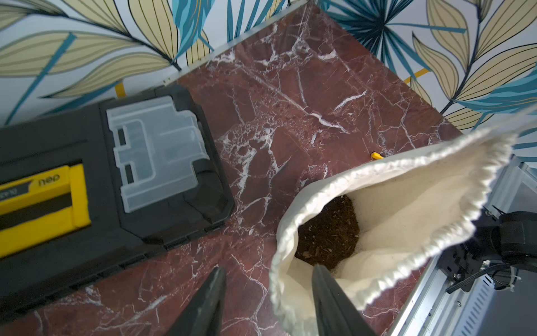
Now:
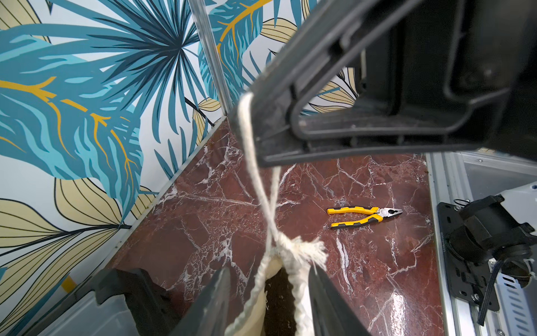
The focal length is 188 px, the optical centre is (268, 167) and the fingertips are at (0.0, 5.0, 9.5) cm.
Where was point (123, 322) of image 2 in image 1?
[195, 136]
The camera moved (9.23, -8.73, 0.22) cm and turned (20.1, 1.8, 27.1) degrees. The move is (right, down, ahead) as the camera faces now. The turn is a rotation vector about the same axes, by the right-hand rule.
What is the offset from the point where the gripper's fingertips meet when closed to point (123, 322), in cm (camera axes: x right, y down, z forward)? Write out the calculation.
Match in image 1: (195, 136)
Lens distortion: small, but non-square pixels can throw off triangulation
Estimated depth ~ 23.6 cm
Right of the camera ~ -18.2 cm
Down from the camera ~ 18.3 cm
From the fingertips = (right, down, depth) - fingertips = (-18.2, 18.3, 23.6) - (0.0, 5.0, 9.5) = (-18.2, 13.3, 14.1) cm
Would closing now pinch that exact spot? no
